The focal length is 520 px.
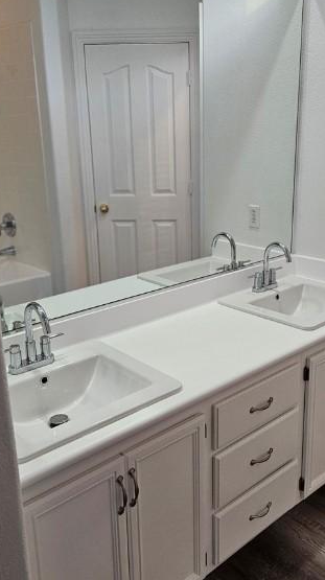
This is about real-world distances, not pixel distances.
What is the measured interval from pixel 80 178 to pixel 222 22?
2.98ft

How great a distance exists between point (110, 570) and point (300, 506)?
3.60ft

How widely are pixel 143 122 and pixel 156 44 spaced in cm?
28

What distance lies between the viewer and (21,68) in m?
1.54

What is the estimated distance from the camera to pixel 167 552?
1.45 m

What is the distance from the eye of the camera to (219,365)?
1.57 meters

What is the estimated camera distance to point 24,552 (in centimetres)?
70

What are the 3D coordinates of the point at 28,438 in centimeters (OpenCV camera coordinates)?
(-31, 34, 122)

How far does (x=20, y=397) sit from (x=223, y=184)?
1.25 metres

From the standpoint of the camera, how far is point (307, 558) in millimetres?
1887

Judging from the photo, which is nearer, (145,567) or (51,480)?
(51,480)

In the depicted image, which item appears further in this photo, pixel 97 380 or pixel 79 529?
pixel 97 380

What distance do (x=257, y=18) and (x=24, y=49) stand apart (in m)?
1.14

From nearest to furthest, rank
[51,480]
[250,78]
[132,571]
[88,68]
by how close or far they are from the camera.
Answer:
[51,480] < [132,571] < [88,68] < [250,78]

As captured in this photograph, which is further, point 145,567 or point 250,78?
point 250,78

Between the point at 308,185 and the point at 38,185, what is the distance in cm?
132

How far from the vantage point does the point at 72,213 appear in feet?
5.80

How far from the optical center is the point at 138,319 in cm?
193

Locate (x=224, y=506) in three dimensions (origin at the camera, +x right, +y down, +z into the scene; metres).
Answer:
(0.19, 0.65, 1.58)

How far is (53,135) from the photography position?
5.42 ft

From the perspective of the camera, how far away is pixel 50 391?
1.53 meters

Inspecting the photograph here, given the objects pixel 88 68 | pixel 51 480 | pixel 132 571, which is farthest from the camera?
pixel 88 68

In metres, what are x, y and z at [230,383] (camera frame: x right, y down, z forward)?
(0.19, 0.26, 1.48)
